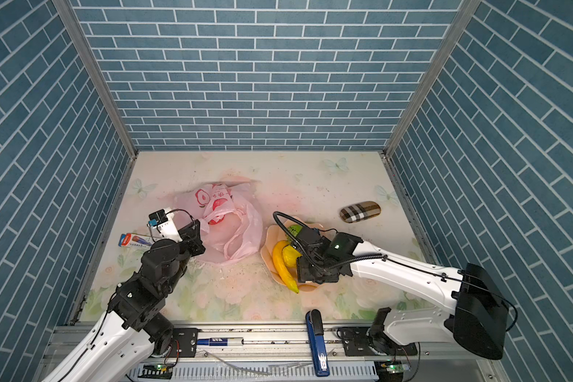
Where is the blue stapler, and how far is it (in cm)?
(314, 317), 76.4 cm
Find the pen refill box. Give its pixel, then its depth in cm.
(125, 239), 94.2 cm
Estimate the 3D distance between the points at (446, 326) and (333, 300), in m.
0.382
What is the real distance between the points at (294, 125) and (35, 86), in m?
0.882
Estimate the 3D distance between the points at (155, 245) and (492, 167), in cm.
89.1
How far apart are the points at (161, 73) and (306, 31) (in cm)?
52.7
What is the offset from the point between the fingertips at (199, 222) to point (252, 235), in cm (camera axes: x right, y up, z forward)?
14.7, -6.0, 10.6
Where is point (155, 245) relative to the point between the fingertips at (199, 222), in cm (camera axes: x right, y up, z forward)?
-5.0, -1.2, -19.7
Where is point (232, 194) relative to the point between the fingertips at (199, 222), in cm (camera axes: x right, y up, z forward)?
7.9, 6.2, 19.1
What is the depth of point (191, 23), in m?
0.845
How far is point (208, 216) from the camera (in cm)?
86.0
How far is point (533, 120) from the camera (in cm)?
63.2
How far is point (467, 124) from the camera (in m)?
0.820
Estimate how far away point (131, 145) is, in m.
1.220
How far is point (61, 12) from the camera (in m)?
0.794
